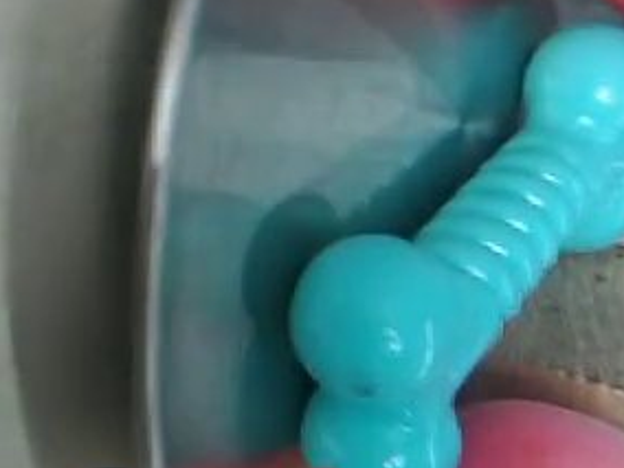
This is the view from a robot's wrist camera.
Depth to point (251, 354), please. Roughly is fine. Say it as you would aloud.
one hundred sixty-two millimetres
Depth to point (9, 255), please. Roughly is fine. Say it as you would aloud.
one hundred twenty-nine millimetres
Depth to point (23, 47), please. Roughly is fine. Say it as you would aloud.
one hundred twenty-one millimetres
